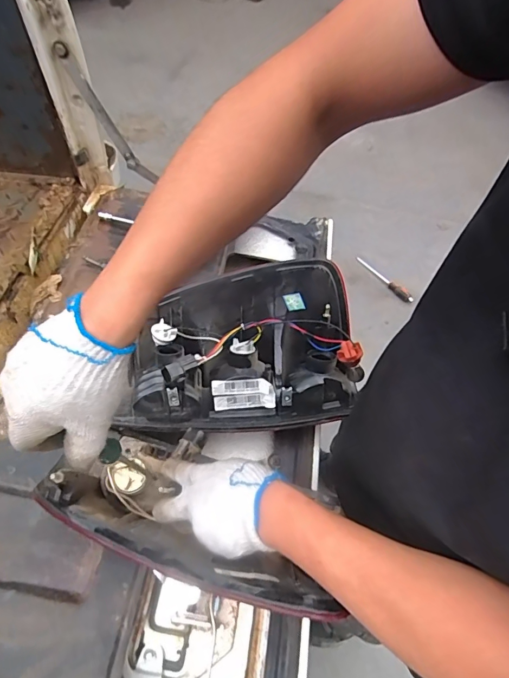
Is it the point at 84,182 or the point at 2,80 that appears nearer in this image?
the point at 2,80

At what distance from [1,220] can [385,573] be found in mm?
871

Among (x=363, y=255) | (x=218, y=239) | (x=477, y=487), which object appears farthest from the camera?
(x=363, y=255)

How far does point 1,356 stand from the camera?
678 millimetres

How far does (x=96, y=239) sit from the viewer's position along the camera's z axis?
793mm

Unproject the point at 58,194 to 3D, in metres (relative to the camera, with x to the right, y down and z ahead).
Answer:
(-0.404, -0.297, 0.864)

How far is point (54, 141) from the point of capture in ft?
2.71

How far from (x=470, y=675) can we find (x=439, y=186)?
7.422ft

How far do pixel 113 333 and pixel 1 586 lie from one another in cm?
40.1

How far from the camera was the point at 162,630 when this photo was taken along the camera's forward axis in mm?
502

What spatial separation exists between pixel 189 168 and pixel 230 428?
1.215 feet

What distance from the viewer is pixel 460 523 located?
10.74 inches

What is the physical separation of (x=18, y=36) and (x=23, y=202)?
0.905 feet

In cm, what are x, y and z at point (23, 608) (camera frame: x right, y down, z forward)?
(-26.5, 30.9, 45.9)

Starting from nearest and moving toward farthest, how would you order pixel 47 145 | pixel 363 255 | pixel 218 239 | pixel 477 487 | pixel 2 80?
1. pixel 477 487
2. pixel 218 239
3. pixel 2 80
4. pixel 47 145
5. pixel 363 255

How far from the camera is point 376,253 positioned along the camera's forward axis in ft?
6.56

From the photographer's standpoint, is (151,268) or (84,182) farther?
(84,182)

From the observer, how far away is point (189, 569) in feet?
1.16

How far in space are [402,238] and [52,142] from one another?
166.0cm

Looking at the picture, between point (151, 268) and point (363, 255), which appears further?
point (363, 255)

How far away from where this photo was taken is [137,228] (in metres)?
0.29

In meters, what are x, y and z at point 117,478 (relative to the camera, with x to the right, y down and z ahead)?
(-0.155, 0.158, 0.463)

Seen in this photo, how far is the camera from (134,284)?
280 millimetres
